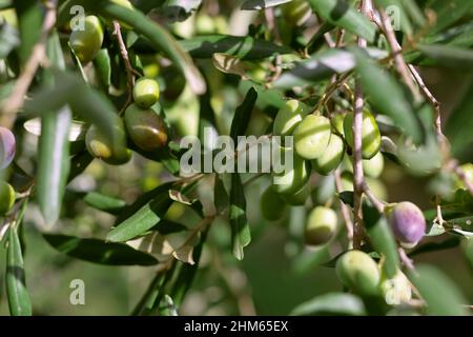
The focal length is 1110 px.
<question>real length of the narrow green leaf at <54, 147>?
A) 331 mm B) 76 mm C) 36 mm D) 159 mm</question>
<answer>B)</answer>
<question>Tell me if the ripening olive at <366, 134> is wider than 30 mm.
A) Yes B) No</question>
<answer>B)</answer>
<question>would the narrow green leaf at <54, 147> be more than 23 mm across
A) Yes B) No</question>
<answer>B)</answer>
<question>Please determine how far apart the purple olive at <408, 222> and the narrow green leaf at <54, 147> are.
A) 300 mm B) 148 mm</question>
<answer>B)</answer>
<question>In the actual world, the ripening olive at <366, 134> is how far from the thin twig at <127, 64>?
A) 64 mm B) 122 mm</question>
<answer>B)</answer>
